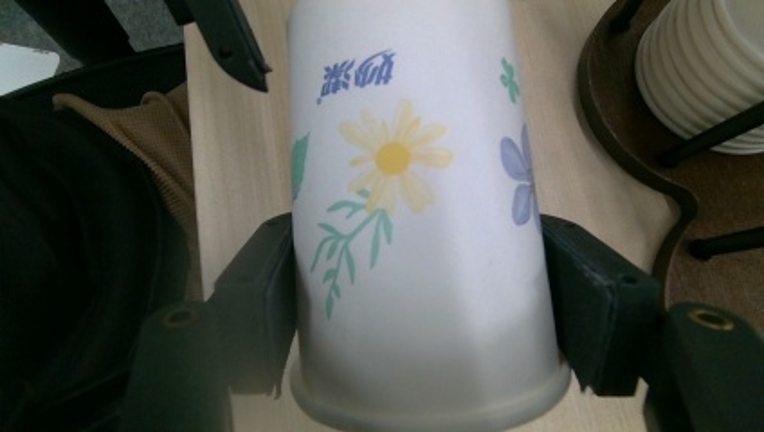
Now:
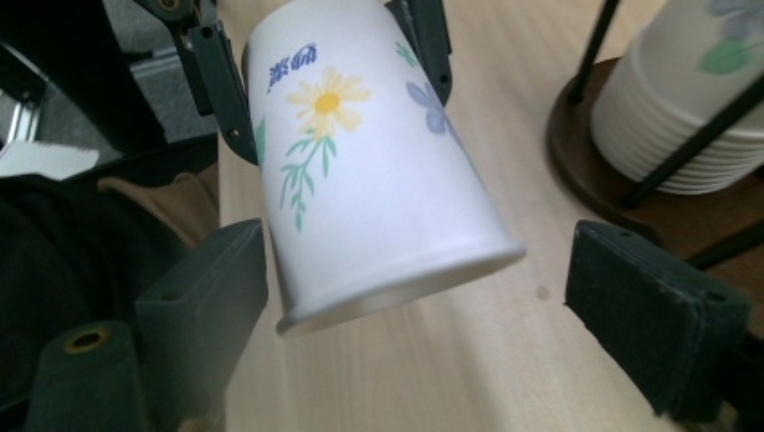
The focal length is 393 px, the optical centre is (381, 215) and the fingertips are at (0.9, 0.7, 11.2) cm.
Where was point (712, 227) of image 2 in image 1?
[756, 193]
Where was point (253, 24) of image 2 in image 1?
out of view
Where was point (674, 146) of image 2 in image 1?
[744, 101]
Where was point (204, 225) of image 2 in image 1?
[178, 155]
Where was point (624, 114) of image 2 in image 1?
[685, 52]
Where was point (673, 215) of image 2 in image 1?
[715, 177]
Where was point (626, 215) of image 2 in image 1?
[661, 174]
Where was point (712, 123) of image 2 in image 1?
out of view
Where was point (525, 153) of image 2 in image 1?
[551, 93]
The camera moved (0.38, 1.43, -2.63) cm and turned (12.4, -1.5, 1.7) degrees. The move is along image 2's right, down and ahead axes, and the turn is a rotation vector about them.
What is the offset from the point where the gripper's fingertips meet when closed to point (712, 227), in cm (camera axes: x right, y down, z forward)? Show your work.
Same point in image 1: (756, 193)
Lens distortion: small
With the camera's turn undone = (756, 193) rotated by (-12.4, 1.5, -1.7) degrees = (780, 267)
Disparity in x = 780 − 712 = 68 px
Pixels from centre = 780 − 381 = 399 px
Depth = (focal length × move right − pixels from centre × move ahead) / disparity = (393 × 0.38 − 399 × (-2.63)) / 68 = (149.34 − (-1049.37)) / 68 = 1198.71 / 68 = 17.6 cm
Right of the camera ≈ 15.0 cm
Down from the camera ≈ 0.6 cm
Offset = (right, down, depth) − fingertips = (15.0, 0.6, 17.6) − (0.9, 0.7, 11.2) = (14.1, -0.1, 6.4) cm
Between the fingers? no
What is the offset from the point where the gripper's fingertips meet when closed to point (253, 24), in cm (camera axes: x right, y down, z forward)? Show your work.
Same point in image 1: out of view, so can't triangulate
Depth ≈ 27.9 cm
Right of the camera ≈ -9.2 cm
Down from the camera ≈ -13.7 cm
Offset = (right, down, depth) − fingertips = (-9.2, -13.7, 27.9) − (0.9, 0.7, 11.2) = (-10.1, -14.4, 16.7) cm
Between the fingers? no
